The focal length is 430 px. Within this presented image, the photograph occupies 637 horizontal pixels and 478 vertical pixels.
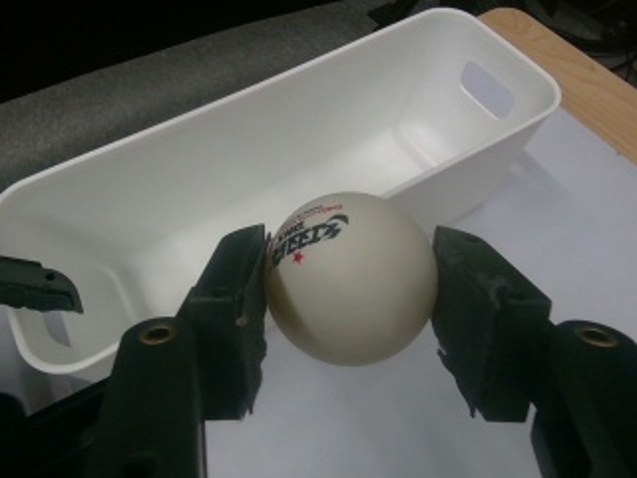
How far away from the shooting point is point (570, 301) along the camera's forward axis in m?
0.272

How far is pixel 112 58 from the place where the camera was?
1150 mm

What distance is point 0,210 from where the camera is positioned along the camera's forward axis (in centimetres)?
19.1

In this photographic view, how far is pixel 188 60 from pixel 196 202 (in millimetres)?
1133

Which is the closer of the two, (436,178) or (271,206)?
(436,178)

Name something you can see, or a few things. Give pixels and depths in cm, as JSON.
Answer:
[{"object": "bin", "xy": [184, 140], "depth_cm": 22.4}, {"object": "white ping-pong ball", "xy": [349, 275], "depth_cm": 7.7}]

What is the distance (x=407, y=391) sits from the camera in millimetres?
245

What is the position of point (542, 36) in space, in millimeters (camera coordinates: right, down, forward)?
(222, -200, 432)

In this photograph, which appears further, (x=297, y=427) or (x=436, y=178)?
(x=297, y=427)

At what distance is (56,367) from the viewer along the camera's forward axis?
0.153 meters

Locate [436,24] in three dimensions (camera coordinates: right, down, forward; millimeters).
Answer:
(72, -130, 264)

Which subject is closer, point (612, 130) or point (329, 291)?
point (329, 291)

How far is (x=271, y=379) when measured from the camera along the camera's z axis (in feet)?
0.808

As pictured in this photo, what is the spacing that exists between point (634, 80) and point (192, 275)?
61.07 inches

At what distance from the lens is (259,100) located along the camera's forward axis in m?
0.231

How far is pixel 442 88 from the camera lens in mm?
294

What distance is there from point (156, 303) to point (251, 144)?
11.4 cm

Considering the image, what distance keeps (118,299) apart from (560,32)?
5.133 feet
